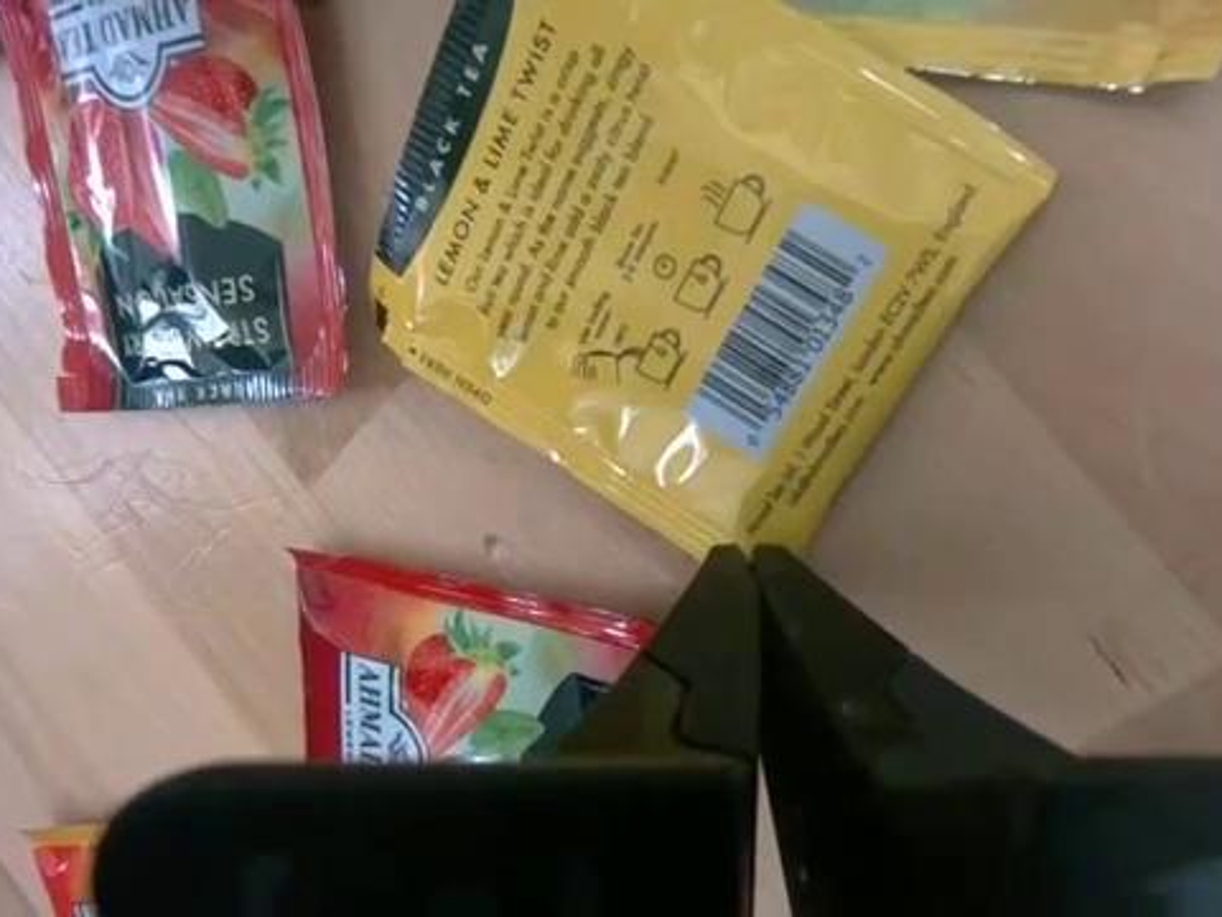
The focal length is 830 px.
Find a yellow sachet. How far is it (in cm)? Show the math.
Location: (706, 215)
Endpoints: (432, 71), (907, 382)
Apparent size = sqrt((907 - 432)^2 + (382 - 71)^2) = 568 px
Physical size: about 7.5 cm
Distance from the camera = focal length * physical size / apparent size = 830 * 7.5 / 568 = 11.0 cm
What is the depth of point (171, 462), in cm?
14.9
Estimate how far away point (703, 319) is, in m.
0.104
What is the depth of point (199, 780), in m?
0.035
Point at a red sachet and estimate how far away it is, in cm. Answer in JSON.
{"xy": [179, 164], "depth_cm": 13.0}
